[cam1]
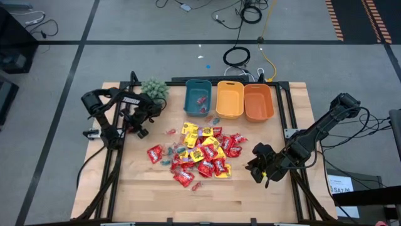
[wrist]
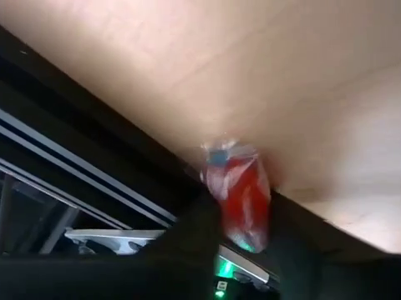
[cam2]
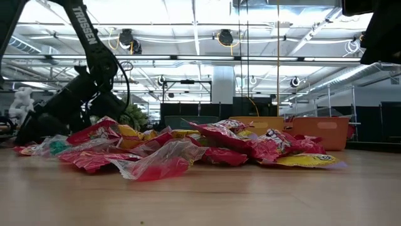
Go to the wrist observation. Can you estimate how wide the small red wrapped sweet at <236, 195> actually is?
16 mm
